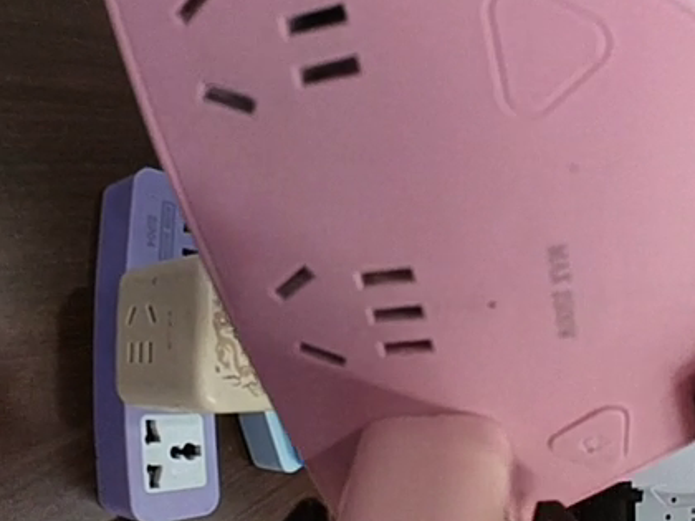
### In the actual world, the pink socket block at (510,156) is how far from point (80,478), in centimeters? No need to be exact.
Looks like 24cm.

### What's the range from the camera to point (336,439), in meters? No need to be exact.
Estimated at 0.10m.

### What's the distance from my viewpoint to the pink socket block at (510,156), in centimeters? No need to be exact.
About 6cm from the camera.

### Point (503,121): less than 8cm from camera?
yep

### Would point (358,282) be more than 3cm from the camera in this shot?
yep

